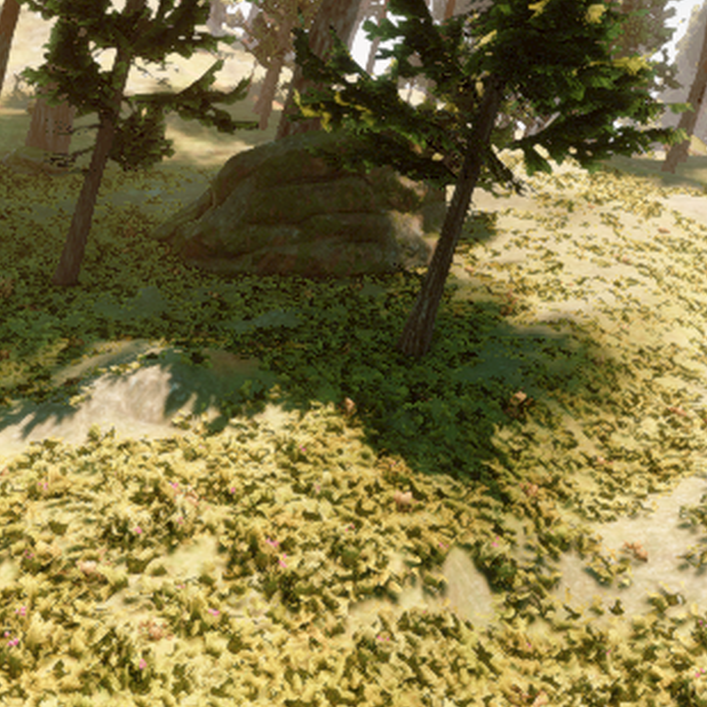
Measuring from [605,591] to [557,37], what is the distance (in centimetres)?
1020

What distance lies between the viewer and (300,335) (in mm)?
19775

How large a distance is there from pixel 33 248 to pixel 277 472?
18332 millimetres

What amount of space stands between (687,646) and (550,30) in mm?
10893

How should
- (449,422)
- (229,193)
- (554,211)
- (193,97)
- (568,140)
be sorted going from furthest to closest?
(554,211) > (229,193) > (193,97) > (568,140) > (449,422)

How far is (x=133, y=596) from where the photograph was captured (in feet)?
35.9

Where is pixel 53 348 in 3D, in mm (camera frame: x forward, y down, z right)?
(19645, -272, -7928)

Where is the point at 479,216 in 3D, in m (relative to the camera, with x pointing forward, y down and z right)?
(30.20, -5.93, 5.31)

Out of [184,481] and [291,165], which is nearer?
[184,481]

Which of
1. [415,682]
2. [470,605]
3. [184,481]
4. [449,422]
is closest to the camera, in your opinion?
[415,682]

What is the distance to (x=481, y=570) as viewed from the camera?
13.0 m

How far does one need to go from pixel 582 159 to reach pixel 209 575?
1270cm

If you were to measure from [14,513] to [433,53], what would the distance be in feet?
45.2

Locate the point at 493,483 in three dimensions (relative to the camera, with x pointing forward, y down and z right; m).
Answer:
(14.82, 2.38, 2.72)

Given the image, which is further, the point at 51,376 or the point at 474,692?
the point at 51,376

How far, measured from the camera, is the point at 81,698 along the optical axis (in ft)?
29.6

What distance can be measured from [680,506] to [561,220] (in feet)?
54.1

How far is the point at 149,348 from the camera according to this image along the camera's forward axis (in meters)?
17.9

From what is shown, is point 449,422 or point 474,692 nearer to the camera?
point 474,692

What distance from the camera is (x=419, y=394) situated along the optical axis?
16603 mm

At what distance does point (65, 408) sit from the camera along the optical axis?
16.0m

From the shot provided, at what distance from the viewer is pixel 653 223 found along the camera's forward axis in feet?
91.6

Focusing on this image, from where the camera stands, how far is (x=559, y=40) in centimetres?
1382
